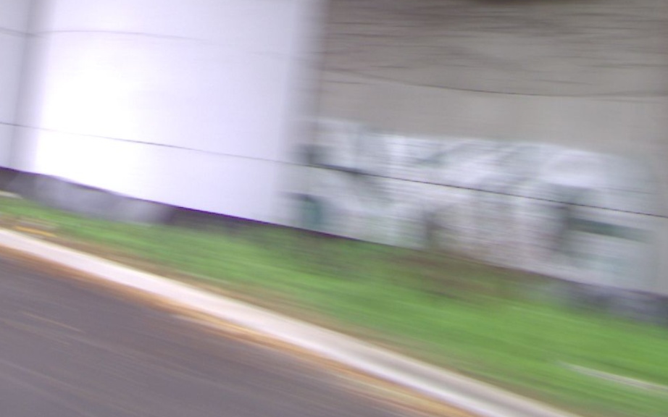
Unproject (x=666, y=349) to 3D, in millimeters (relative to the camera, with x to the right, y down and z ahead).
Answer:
(2992, 1216, 7441)

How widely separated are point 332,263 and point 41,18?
23.6 ft

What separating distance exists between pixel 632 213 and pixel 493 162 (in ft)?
7.22

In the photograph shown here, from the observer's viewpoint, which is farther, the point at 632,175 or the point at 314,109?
the point at 314,109

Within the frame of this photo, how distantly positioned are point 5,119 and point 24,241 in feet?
16.6

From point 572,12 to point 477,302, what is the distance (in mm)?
5914

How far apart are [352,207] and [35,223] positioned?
533cm

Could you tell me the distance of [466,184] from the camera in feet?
39.2

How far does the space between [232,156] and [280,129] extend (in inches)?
34.3

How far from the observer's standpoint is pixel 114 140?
10.0 meters

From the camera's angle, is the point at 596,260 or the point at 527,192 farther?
the point at 527,192

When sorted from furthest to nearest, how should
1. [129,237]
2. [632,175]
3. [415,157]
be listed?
[415,157]
[632,175]
[129,237]

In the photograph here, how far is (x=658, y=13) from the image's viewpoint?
10.1m

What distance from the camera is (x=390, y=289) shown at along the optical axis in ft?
23.5

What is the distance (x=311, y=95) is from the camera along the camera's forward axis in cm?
1107

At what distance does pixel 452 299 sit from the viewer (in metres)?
7.15

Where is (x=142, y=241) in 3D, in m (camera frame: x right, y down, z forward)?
(-2.19, 0.38, 8.03)

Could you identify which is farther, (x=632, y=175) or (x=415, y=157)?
(x=415, y=157)

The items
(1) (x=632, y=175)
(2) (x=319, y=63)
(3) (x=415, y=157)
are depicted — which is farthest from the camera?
(3) (x=415, y=157)

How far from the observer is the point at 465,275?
7356 mm

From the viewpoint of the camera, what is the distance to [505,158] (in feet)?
38.5

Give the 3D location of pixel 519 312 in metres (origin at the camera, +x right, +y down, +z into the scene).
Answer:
(1.47, 0.80, 6.36)

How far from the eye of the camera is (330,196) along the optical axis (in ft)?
38.0
